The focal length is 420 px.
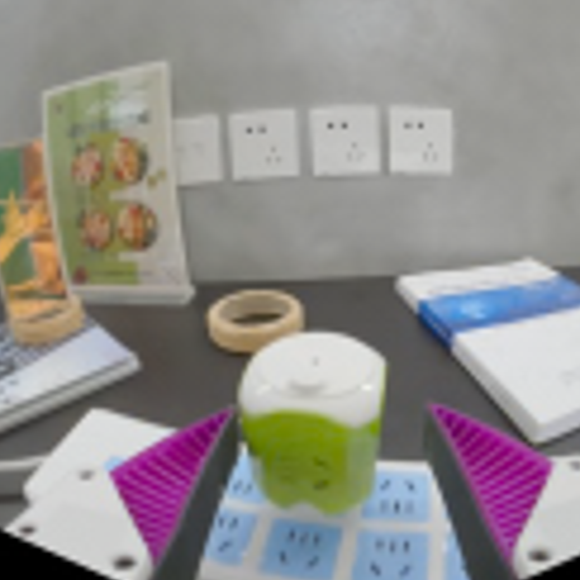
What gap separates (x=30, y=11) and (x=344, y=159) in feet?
1.938

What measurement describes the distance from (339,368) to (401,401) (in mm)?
192

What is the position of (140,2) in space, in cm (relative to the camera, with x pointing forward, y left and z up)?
(46.2, 22.6, 40.4)

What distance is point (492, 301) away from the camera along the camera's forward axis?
0.434 meters

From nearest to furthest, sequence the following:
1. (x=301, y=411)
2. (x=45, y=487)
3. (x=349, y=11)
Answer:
(x=301, y=411) < (x=45, y=487) < (x=349, y=11)

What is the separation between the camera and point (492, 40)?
1.471ft

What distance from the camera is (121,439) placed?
0.793 ft

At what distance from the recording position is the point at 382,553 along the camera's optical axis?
0.167 m

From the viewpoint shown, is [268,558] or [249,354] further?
[249,354]

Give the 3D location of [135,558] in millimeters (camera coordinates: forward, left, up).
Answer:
(67, 32, -55)

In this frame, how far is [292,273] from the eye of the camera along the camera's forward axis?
59.5 centimetres

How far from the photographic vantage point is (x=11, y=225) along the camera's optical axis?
0.393 m

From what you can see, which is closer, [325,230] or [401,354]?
[401,354]

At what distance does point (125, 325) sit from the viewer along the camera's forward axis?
1.628 ft

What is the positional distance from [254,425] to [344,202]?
1.434 ft

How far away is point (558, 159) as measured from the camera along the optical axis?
50.0 centimetres

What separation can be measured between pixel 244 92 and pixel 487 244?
0.405 meters

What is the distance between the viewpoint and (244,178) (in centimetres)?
54.7

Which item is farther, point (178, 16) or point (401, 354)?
point (178, 16)

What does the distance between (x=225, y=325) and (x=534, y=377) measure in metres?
0.297

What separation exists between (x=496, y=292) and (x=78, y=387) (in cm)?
46.5

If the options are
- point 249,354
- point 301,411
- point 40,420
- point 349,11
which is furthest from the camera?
point 349,11

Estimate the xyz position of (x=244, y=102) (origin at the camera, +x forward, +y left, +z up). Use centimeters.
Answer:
(51.1, 6.3, 24.7)
